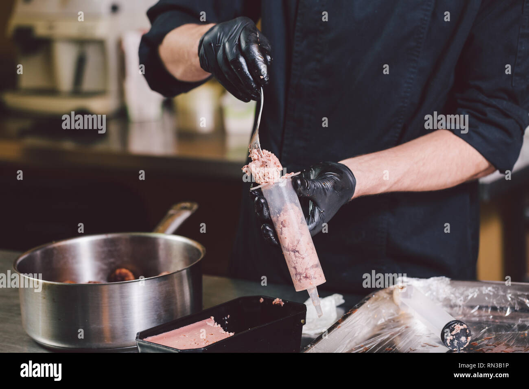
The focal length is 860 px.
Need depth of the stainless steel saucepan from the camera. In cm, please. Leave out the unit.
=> 105.2
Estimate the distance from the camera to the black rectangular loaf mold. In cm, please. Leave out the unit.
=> 108.8
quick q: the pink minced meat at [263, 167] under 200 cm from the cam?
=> yes
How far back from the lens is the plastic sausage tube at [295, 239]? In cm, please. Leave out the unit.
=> 109.3
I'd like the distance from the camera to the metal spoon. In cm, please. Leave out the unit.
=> 113.4
